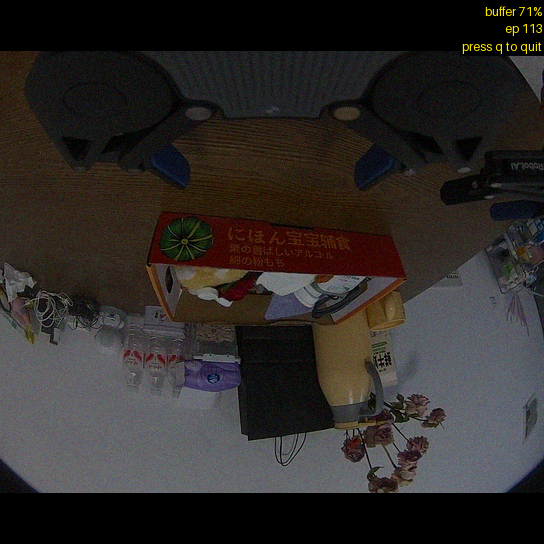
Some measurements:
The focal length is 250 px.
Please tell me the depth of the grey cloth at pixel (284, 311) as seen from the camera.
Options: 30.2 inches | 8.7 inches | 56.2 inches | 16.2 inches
16.2 inches
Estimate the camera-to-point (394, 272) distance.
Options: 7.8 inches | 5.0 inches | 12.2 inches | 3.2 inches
12.2 inches
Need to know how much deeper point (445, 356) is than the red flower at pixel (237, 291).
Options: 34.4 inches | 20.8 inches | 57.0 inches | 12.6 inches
20.8 inches
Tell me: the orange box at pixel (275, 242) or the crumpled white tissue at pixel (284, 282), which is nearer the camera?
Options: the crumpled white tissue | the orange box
the orange box
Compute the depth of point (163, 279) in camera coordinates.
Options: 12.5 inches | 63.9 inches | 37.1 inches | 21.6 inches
12.5 inches
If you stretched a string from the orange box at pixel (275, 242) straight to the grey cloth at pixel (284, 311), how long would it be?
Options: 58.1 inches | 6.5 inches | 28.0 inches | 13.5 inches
6.5 inches
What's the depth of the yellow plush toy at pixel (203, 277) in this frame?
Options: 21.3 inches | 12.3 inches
12.3 inches
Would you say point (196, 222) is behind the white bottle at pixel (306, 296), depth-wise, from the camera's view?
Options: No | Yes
No
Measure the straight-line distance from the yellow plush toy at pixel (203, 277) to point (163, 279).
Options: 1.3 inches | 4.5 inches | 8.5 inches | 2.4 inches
2.4 inches
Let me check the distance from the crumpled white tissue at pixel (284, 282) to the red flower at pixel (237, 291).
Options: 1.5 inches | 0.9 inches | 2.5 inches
2.5 inches
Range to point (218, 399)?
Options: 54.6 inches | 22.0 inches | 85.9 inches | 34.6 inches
22.0 inches
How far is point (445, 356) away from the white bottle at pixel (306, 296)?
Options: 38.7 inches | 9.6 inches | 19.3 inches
38.7 inches
